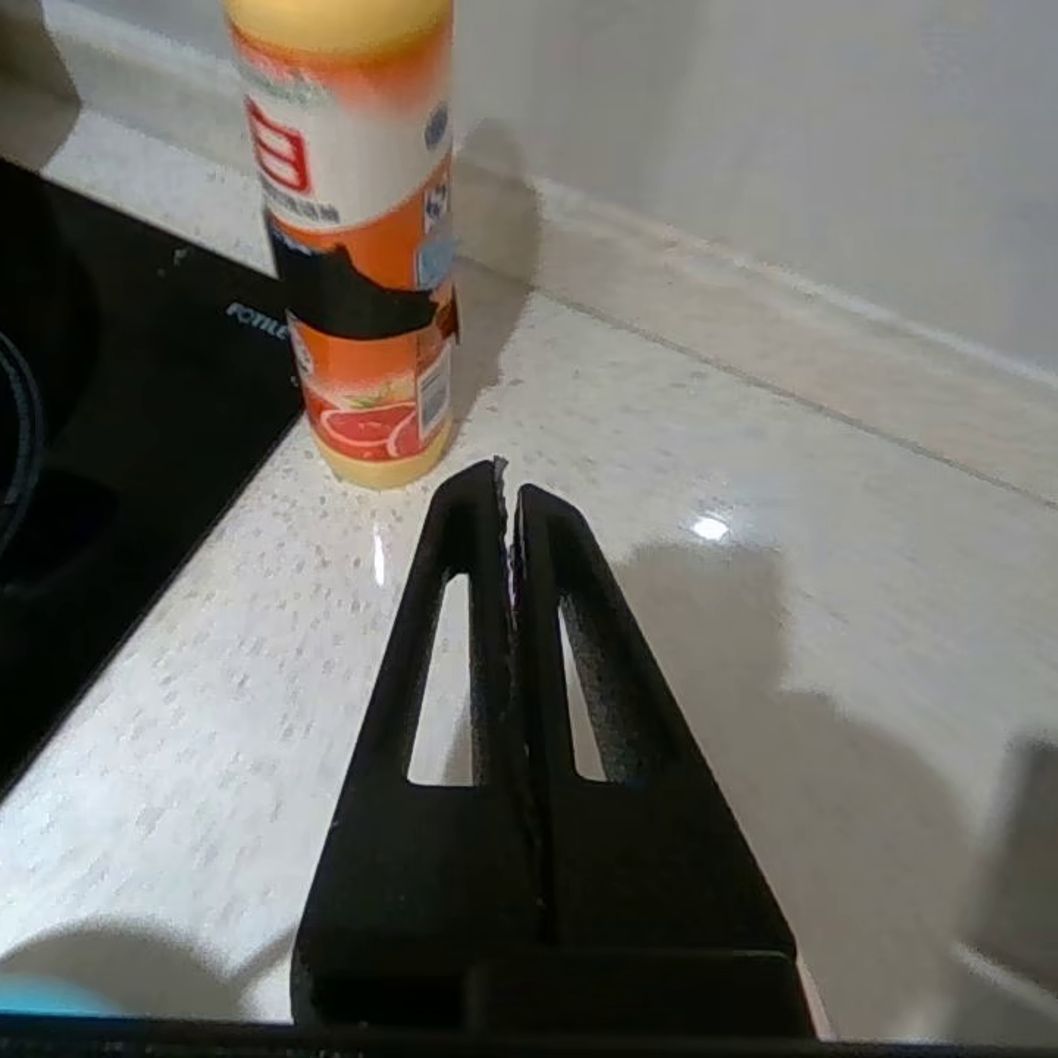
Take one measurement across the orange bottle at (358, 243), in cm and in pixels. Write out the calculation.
Physical size ~ 5.2 cm
Endpoints: (270, 245), (455, 242)
Size in pixels = sqrt((455 - 270)**2 + (245 - 242)**2) = 185 px
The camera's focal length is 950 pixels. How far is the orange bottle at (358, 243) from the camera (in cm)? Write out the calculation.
Distance = focal length * physical size / size in pixels = 950 * 5.2 / 185 = 26.7 cm
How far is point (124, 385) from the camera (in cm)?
39.0
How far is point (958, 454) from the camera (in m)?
0.36
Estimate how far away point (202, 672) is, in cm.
33.1
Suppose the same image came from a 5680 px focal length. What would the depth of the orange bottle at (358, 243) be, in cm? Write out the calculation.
Distance = focal length * physical size / size in pixels = 5680 * 5.2 / 185 = 159.7 cm
